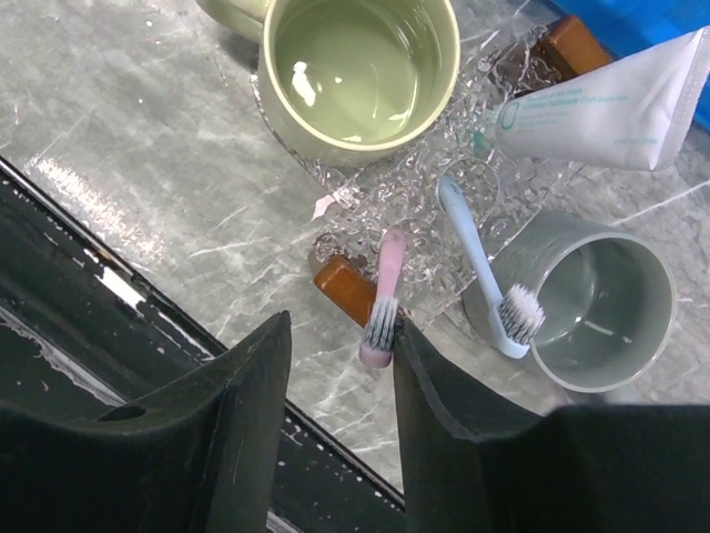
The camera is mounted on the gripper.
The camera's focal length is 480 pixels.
The green mug lies roughly 20.8 centimetres from the fingertips.
The gap from the gripper tips to the white toothpaste tube is around 13.8 centimetres.
Along the tool axis, the brown handle block sits beyond the tool tip by 7.0 centimetres.
